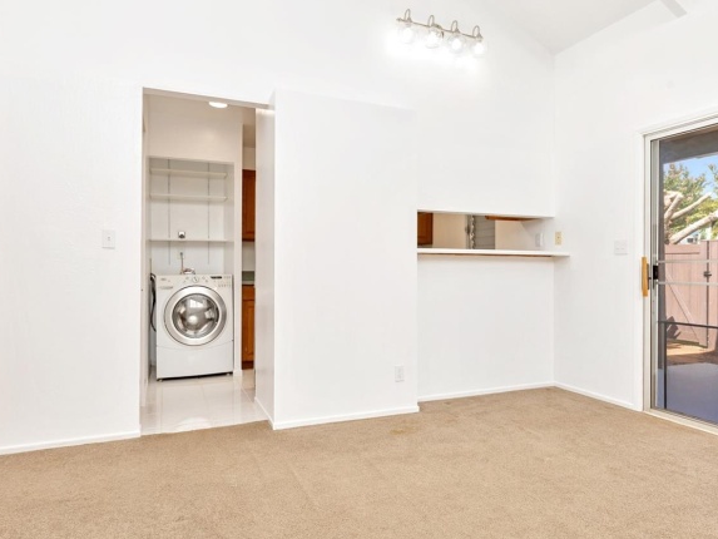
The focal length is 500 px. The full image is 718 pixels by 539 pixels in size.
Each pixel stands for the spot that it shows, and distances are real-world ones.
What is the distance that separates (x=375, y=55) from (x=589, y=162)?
1912 millimetres

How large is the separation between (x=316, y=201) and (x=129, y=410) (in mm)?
1714

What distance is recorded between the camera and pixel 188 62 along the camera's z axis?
3.19 metres

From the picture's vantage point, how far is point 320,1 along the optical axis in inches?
138

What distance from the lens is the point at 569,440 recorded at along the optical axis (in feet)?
9.70

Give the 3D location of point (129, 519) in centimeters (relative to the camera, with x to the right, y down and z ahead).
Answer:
(-92, 101, 202)

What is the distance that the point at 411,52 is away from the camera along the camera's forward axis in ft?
12.5

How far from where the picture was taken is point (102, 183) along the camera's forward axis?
2914 millimetres

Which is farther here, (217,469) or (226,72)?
(226,72)

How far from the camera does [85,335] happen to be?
290 cm

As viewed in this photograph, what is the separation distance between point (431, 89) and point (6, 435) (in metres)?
3.59

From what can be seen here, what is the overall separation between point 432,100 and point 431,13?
691mm

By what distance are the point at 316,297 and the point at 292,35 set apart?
6.00 ft

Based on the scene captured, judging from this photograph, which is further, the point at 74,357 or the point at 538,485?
the point at 74,357

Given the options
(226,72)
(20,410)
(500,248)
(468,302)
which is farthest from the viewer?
(500,248)

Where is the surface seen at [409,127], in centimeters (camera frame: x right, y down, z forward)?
(36, -101, 351)

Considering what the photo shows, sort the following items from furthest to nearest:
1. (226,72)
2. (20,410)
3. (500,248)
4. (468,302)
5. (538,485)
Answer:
(500,248), (468,302), (226,72), (20,410), (538,485)

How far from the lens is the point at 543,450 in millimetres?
2791

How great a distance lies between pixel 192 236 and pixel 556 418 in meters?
3.86

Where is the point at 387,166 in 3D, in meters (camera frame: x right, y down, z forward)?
(0.20, -0.72, 3.44)

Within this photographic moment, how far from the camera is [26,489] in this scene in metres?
2.30

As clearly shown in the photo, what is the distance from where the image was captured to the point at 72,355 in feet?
9.42
